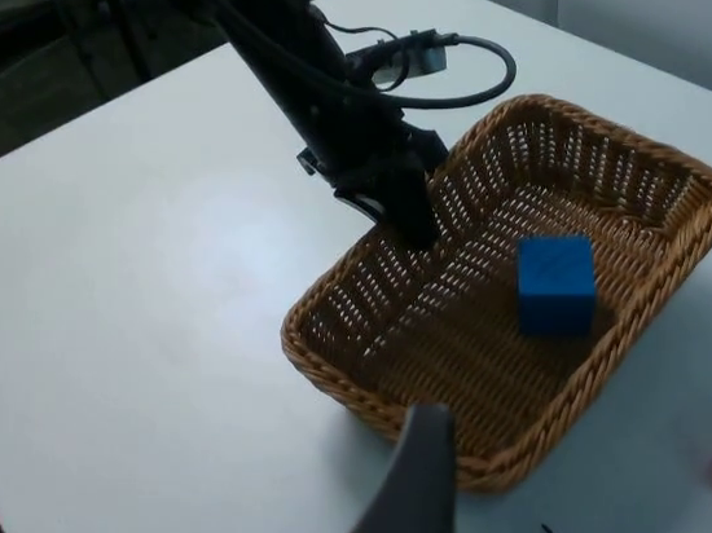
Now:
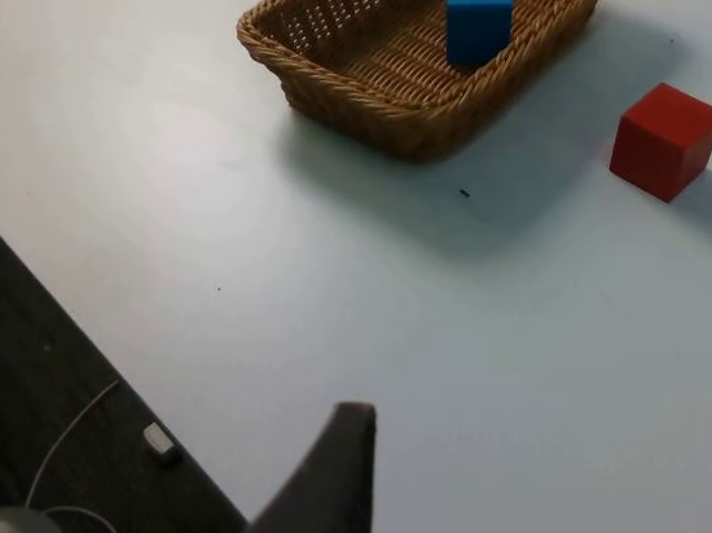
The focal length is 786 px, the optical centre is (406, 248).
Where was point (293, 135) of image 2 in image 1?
[347, 436]
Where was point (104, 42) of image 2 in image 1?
[147, 304]
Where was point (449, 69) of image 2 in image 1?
[520, 347]
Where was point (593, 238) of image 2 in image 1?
out of view
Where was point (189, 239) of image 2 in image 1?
out of view
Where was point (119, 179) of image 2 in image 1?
[157, 502]
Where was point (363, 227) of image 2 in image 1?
out of view
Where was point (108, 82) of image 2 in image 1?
[149, 360]
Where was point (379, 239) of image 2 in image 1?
out of view
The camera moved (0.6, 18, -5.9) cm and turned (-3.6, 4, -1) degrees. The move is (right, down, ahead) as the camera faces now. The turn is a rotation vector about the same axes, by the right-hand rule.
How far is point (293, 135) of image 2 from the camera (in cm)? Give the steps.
Match in image 1: (347, 436)
Lens distortion: small
Corrected for the turn = (347, 436) rotated by (3.6, -4, 1) degrees = (290, 384)
Disparity in y = 384 - 135 = 249 px
Pixels from centre = 384 - 248 = 136 px
Depth = (focal length · move down - pixels from centre · move ahead) / disparity = (786 · 18 - 136 · (-5.9)) / 249 = (14148 - (-802.4)) / 249 = 14950.4 / 249 = 60.0 cm
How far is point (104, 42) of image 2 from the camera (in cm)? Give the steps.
Match in image 1: (147, 304)
Lens distortion: small
Corrected for the turn = (147, 304) rotated by (3.6, -4, 1) degrees = (85, 250)
Disparity in y = 250 - 42 = 208 px
Pixels from centre = 250 - 248 = 2 px
Depth = (focal length · move down - pixels from centre · move ahead) / disparity = (786 · 18 - 2 · (-5.9)) / 208 = (14148 - (-11.8)) / 208 = 14159.8 / 208 = 68.1 cm
